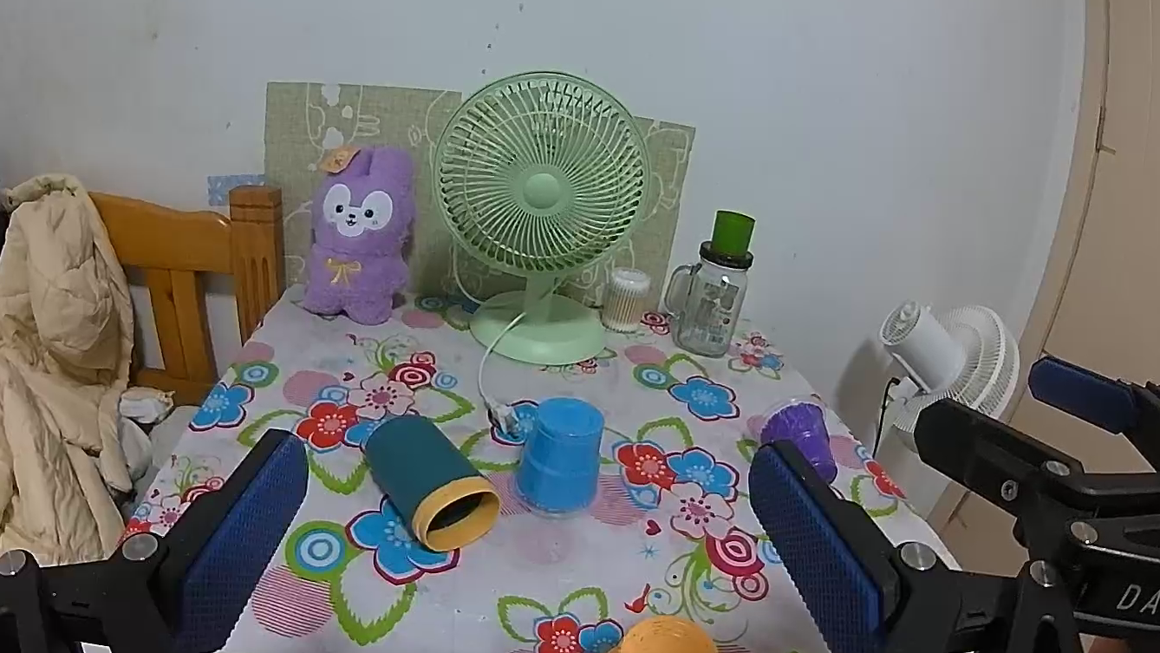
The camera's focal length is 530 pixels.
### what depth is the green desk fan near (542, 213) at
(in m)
The z-distance from the camera to the green desk fan near (542, 213) is 0.515 metres.

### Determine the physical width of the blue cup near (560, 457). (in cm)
The true width of the blue cup near (560, 457) is 6.0 centimetres.

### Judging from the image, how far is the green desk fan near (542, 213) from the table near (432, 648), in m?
As the crow flies, the green desk fan near (542, 213) to the table near (432, 648) is 0.389 metres.

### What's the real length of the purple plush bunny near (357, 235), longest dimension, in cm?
The estimate for the length of the purple plush bunny near (357, 235) is 22.6 centimetres.

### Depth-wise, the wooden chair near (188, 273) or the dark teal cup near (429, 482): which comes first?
Of the two, the wooden chair near (188, 273) and the dark teal cup near (429, 482), the one nearest the camera is the dark teal cup.

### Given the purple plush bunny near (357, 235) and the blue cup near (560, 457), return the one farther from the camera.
Of the two, the purple plush bunny near (357, 235) and the blue cup near (560, 457), the farther is the purple plush bunny.

